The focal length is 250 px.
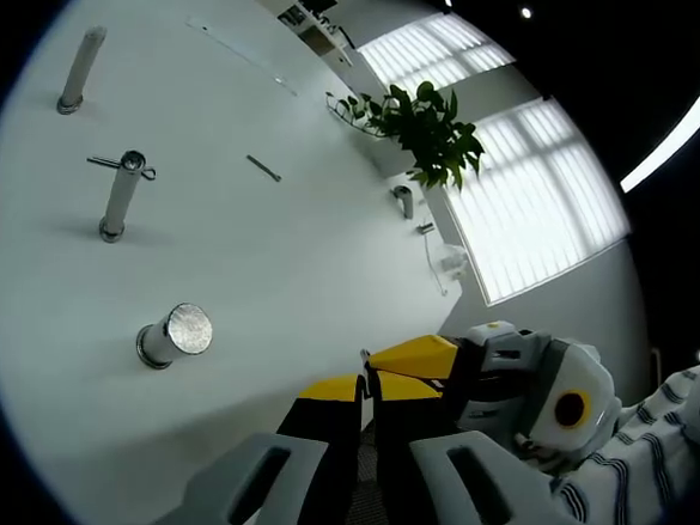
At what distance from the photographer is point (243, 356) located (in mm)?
159

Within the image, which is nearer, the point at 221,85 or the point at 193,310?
the point at 193,310

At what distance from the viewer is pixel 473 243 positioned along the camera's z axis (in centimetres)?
218.0

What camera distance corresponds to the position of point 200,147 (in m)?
0.19

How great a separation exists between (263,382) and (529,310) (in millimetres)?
2444

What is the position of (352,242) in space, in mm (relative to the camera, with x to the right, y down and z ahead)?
(4, -32, 391)

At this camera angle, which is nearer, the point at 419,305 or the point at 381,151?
the point at 419,305

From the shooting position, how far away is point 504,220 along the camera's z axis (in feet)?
6.68

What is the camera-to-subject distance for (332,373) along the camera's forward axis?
23.1 centimetres

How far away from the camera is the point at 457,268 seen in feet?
4.35

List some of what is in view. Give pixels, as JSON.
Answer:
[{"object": "fitted cotter pin", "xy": [102, 160]}]

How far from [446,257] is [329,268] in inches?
45.36

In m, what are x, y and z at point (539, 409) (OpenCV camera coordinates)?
(0.113, 0.090, 0.101)

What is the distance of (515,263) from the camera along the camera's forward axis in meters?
2.00

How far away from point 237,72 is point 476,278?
2337mm

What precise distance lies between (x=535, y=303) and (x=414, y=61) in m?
3.27

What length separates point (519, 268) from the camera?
6.469 feet

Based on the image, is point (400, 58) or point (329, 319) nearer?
point (329, 319)
